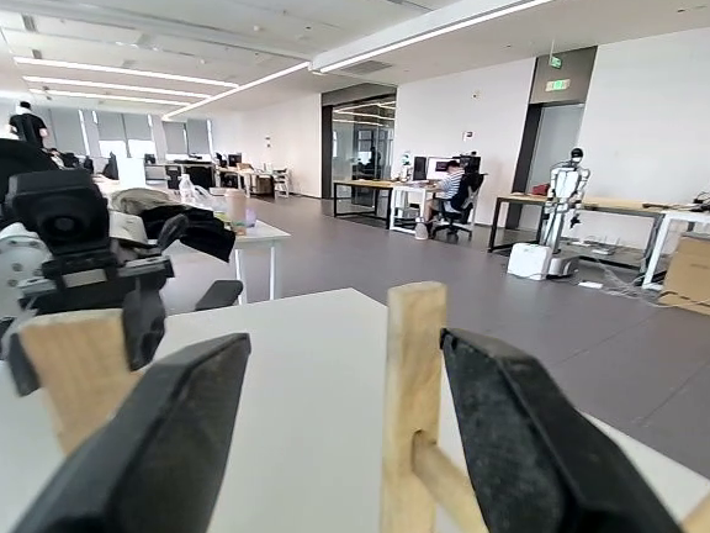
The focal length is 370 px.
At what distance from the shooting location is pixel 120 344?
19.9 cm

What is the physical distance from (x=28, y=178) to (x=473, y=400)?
27.3cm

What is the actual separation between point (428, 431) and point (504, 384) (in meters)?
0.112

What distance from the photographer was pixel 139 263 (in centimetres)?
27.1

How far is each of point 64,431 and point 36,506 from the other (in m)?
0.189

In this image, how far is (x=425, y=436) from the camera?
6.40 inches

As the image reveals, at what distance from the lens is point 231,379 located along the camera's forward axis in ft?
0.287

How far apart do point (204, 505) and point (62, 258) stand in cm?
24.1

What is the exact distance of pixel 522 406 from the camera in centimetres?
6.1

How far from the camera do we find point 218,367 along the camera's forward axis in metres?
0.080

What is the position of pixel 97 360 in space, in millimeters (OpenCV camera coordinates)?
(-136, 50, 194)

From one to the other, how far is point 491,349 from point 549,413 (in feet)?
0.062

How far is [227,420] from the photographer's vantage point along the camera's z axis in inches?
3.28

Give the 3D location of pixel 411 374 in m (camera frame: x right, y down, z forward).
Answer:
(0.024, 0.047, 0.156)

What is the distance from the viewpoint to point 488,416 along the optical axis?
0.070 metres

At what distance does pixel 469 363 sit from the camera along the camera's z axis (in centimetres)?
8.2

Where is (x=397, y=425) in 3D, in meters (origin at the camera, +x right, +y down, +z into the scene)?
(0.019, 0.072, 0.163)
